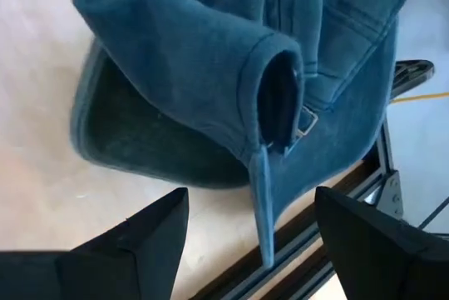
the move, not forward, that aims the claw at the blue hat (centimetres)? Move 0.4 centimeters left and 5.0 centimeters up.
please estimate depth for the blue hat
Use centimetres. That's 6.9 centimeters.
